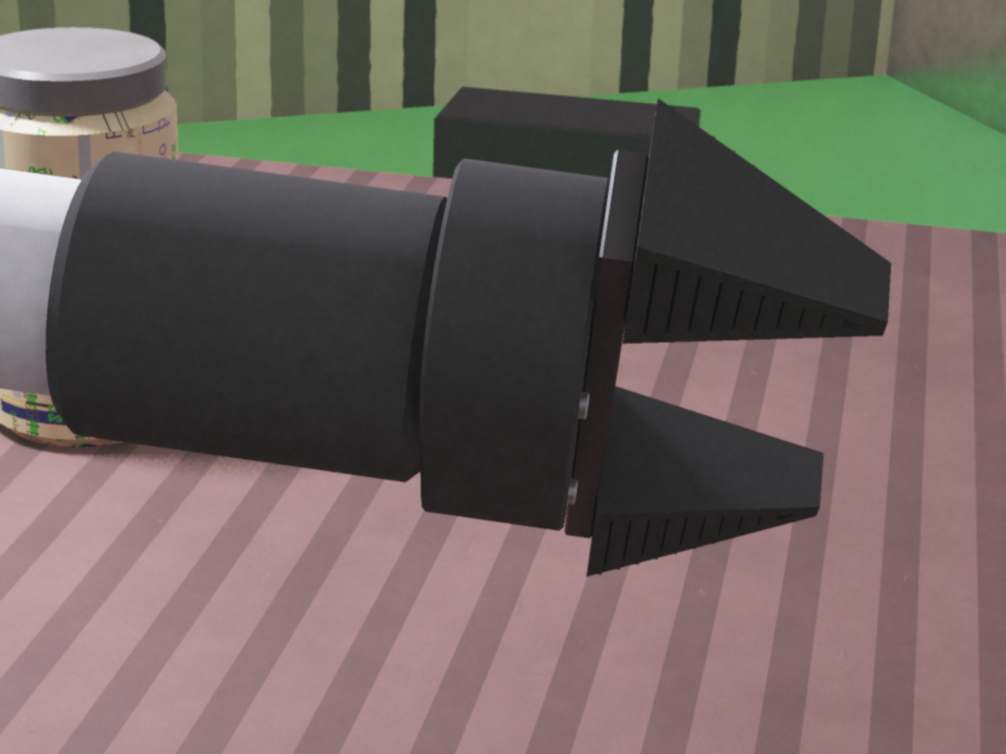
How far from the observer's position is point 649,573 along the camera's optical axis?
660mm

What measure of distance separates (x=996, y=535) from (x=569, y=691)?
18.5 centimetres

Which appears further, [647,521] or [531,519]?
[647,521]

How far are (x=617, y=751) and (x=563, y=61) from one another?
3940mm

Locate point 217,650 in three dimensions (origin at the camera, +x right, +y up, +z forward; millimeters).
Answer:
(-86, -83, 608)

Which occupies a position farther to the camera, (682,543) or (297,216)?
(682,543)

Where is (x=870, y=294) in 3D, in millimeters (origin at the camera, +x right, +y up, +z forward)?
(64, 14, 349)

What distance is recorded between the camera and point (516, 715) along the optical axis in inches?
22.87

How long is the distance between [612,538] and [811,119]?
404.2 centimetres

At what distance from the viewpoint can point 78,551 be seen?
0.661m

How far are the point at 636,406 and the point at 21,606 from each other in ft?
0.922

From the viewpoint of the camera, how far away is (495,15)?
4324 millimetres

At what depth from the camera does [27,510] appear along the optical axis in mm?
686

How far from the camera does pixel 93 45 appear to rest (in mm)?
711

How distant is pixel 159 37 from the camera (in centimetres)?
408.6

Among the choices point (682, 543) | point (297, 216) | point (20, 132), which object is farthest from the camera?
point (20, 132)

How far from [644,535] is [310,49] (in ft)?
12.702

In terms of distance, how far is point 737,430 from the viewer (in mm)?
419

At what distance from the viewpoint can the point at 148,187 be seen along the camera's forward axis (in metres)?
0.372

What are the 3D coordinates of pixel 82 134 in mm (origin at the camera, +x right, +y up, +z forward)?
(-143, 82, 680)

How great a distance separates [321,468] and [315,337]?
33 mm

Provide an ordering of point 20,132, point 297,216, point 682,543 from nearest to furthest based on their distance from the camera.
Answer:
point 297,216 → point 682,543 → point 20,132
